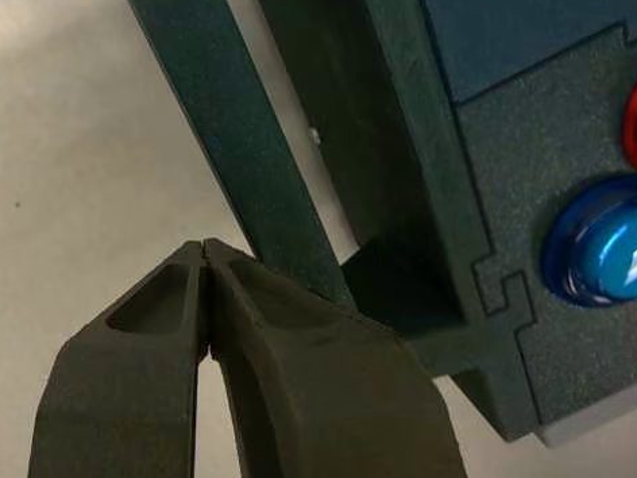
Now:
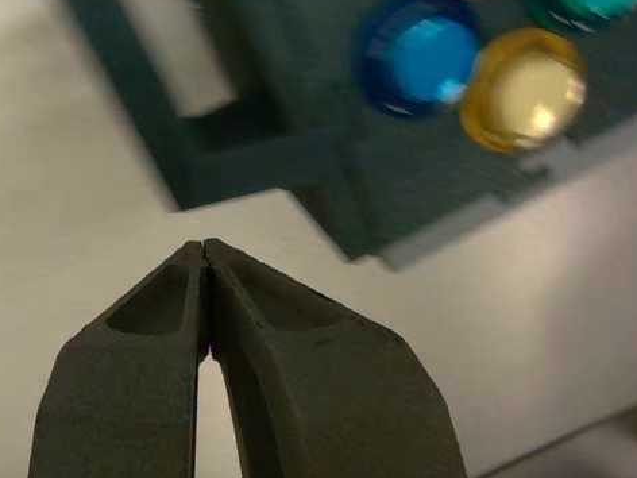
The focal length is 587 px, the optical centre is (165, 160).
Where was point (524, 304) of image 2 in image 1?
hidden
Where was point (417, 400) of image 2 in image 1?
on the gripper
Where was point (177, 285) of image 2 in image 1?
on the gripper
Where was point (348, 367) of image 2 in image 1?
on the gripper
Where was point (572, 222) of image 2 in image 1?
out of view
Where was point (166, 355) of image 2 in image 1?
on the gripper
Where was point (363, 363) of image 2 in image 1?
on the gripper
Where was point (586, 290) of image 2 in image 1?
out of view
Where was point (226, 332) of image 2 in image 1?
on the gripper
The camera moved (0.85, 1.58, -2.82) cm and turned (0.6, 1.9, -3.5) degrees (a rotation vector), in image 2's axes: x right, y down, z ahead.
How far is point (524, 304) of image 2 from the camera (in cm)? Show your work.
Match in image 1: hidden, so can't triangulate
Depth by eye ≈ 30.7 cm
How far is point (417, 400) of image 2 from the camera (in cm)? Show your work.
Match in image 1: it moves with the camera, so can't triangulate
Depth by eye ≈ 7.0 cm
